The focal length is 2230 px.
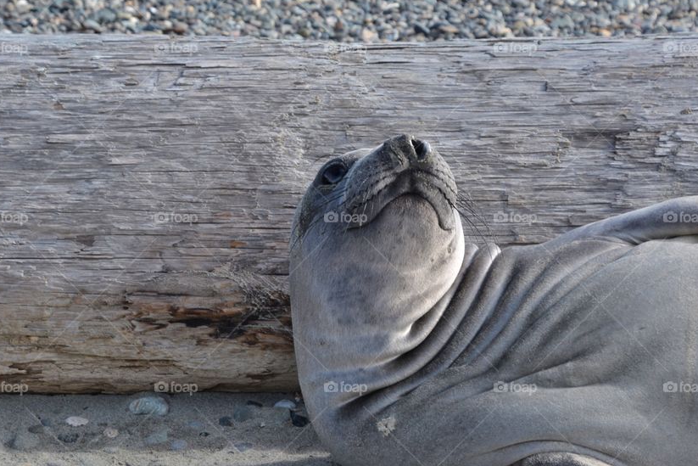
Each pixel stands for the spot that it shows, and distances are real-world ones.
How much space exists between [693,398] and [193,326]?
2.79m

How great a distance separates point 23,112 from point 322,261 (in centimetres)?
251

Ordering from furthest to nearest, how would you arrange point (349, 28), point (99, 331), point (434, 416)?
point (349, 28), point (99, 331), point (434, 416)

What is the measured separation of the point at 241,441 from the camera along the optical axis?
9.46m

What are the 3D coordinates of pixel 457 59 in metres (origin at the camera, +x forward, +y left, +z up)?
(10.90, -0.53, 0.85)

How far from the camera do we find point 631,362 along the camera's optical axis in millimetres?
7888

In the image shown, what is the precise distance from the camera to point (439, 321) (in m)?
8.55

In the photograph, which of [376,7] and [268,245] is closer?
[268,245]

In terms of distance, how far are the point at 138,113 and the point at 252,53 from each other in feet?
2.56

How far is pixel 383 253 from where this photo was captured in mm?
8150

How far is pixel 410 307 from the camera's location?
833cm

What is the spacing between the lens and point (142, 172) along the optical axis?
10.1 m

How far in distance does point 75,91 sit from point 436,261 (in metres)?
2.81

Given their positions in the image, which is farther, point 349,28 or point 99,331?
point 349,28

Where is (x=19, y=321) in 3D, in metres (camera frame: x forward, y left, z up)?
(9.65, 1.43, -0.38)

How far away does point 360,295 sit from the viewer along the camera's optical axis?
26.8 ft

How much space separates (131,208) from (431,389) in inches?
91.3

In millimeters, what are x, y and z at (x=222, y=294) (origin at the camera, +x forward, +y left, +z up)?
(9698, 550, -269)

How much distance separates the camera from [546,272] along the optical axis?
869 cm

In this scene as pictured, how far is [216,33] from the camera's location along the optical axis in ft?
53.5

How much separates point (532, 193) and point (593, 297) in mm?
1839

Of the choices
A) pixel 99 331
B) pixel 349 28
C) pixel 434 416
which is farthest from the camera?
pixel 349 28

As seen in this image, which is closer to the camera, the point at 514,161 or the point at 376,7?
the point at 514,161
